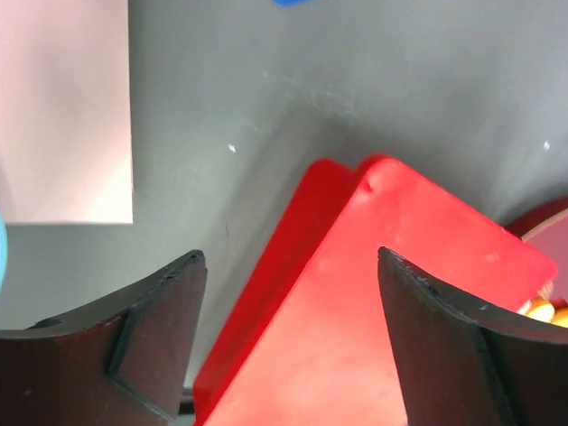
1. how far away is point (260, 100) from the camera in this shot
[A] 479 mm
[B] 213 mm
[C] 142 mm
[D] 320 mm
[B]
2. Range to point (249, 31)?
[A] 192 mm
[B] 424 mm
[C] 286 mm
[A]
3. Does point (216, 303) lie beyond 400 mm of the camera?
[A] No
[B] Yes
[A]
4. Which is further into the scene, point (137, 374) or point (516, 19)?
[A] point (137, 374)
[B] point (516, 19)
[B]
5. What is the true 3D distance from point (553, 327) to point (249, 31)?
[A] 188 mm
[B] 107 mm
[A]
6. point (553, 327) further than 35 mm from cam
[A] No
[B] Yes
[B]
